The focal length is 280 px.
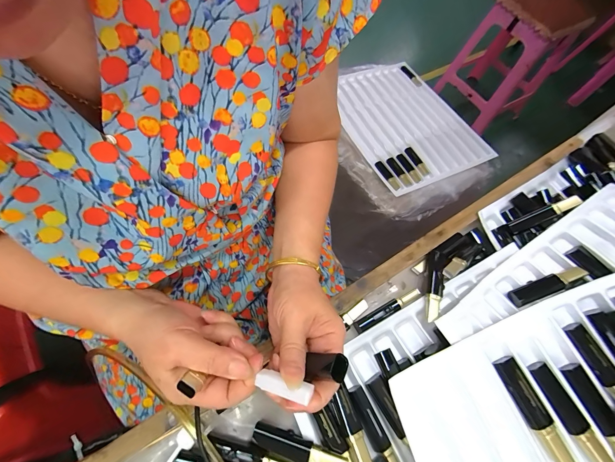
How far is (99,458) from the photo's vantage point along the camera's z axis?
0.739 ft

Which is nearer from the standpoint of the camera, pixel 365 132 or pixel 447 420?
pixel 447 420

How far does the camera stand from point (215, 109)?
0.195 metres

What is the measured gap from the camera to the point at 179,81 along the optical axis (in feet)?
0.590

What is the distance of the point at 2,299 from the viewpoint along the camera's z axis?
26.0 centimetres

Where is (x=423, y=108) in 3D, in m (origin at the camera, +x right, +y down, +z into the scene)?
(0.330, -0.348, 0.794)

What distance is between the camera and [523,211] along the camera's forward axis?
36.7 centimetres

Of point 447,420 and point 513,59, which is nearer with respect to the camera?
point 447,420

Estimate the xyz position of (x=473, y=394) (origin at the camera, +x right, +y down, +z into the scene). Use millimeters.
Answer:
(142, 140, 239)

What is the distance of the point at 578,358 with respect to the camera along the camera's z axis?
0.864 ft

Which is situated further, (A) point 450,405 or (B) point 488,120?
(B) point 488,120

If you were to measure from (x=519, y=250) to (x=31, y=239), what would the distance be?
1.525 feet

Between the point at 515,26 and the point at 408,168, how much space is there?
1072 mm

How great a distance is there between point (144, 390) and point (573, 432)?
421 mm

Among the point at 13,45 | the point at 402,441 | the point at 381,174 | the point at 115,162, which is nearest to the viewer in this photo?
the point at 13,45

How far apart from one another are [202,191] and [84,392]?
21.44 inches

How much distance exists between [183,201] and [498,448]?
0.320 metres

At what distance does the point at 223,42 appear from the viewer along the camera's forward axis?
0.172m

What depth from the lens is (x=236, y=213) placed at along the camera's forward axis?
292 millimetres

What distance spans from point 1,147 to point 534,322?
438 millimetres

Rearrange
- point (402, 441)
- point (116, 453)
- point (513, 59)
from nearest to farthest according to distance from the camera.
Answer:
point (116, 453), point (402, 441), point (513, 59)

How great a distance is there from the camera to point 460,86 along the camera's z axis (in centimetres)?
142.0

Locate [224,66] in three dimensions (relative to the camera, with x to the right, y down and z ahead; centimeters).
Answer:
(-5.3, -10.5, 18.0)
